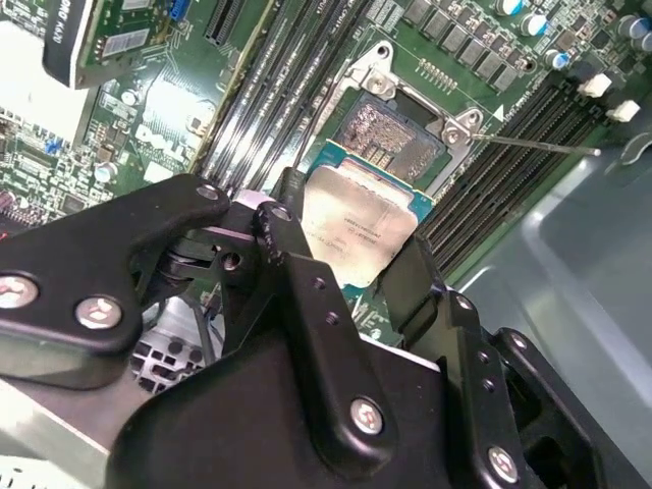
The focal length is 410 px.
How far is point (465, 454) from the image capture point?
6.9 cm

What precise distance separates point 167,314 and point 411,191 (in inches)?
8.68

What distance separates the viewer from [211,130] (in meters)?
0.206

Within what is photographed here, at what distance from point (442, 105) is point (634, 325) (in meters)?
0.125

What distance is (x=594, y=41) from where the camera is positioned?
18.2 centimetres

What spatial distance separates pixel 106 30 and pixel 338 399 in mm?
133

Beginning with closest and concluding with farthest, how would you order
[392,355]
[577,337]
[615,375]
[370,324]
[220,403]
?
[220,403] < [392,355] < [615,375] < [577,337] < [370,324]

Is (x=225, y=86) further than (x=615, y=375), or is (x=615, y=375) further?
(x=225, y=86)

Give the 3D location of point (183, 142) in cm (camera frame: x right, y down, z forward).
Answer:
(-7.4, -5.2, 21.1)

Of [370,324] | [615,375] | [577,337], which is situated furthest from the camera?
[370,324]

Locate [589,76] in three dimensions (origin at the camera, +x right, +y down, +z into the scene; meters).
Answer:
(0.115, -0.071, 0.173)

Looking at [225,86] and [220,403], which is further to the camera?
[225,86]

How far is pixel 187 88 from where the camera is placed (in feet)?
0.645

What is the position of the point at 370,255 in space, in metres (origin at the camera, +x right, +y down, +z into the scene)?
(0.018, 0.005, 0.156)

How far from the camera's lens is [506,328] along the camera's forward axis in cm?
12.0

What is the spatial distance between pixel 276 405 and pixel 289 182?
85 millimetres

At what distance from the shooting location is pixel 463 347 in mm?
96

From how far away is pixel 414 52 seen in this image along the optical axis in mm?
186

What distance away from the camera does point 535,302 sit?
7.80 inches

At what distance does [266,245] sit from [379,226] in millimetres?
58

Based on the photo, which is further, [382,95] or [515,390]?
[382,95]

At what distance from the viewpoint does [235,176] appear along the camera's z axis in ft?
0.715

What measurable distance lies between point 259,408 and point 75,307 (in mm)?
32
